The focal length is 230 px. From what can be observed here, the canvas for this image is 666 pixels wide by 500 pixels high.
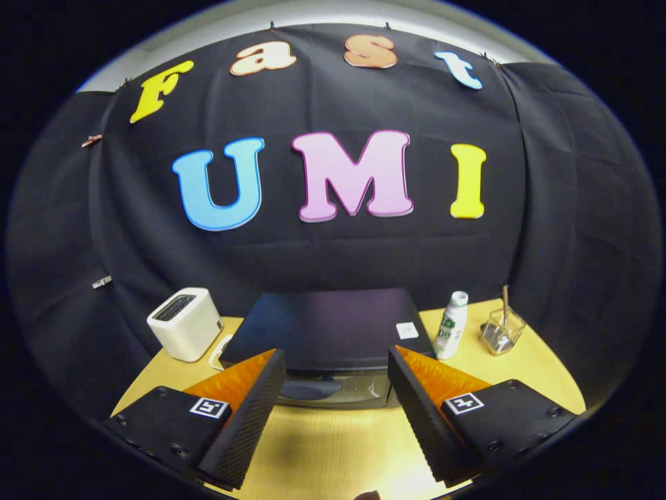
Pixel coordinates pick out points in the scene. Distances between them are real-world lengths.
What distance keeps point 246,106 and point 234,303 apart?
2.717 ft

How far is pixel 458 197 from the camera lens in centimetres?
71.3

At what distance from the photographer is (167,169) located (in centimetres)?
61.8

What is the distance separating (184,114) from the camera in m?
0.554

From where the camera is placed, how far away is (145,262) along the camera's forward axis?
66.2 cm

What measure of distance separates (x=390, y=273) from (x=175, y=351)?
0.754m

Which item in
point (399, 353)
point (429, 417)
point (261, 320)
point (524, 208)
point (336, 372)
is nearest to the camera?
point (429, 417)

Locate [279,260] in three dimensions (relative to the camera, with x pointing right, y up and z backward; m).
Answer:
(-0.180, -0.041, -0.757)

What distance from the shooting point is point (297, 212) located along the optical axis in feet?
2.315

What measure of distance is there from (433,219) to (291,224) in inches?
19.08

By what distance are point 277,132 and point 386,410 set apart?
34.48 inches

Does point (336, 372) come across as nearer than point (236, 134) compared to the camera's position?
Yes

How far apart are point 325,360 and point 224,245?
1.999ft

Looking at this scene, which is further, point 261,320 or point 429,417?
point 261,320

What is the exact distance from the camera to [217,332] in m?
0.594

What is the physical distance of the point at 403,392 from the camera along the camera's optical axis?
99mm

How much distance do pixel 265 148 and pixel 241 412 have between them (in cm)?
74.1

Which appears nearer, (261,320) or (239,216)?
(261,320)

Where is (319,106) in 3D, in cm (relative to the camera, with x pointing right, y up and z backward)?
(-4.7, 53.2, -59.3)

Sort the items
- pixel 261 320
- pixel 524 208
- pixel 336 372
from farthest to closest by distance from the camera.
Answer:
pixel 524 208 → pixel 261 320 → pixel 336 372

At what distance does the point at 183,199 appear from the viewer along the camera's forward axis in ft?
2.159

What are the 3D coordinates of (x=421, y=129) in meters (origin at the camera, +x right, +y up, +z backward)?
(0.299, 0.479, -0.635)

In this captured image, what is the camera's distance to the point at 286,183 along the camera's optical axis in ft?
2.218
